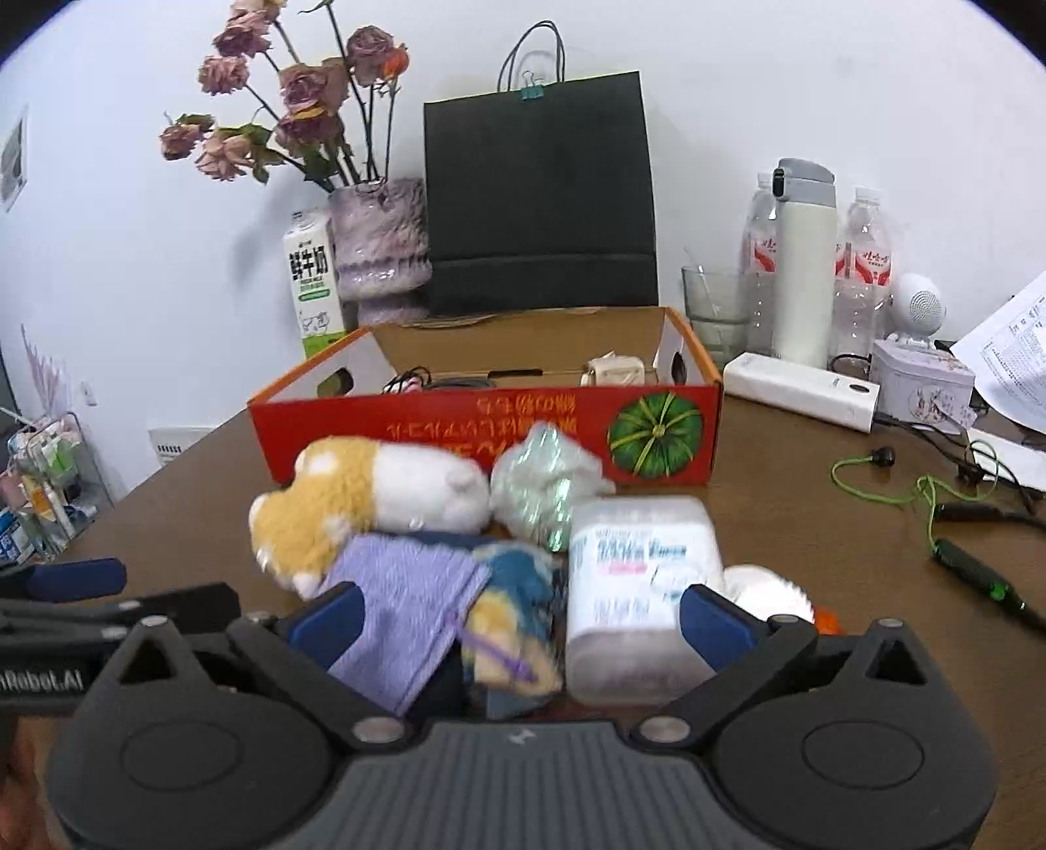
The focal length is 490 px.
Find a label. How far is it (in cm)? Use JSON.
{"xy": [628, 589], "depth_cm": 17.1}
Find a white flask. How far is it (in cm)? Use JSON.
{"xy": [805, 262], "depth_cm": 37.5}
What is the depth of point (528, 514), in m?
0.242
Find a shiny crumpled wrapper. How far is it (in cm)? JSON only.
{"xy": [543, 484], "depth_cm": 23.9}
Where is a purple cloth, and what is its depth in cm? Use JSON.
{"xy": [406, 602], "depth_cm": 17.9}
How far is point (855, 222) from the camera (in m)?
0.423
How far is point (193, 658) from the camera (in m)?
0.063
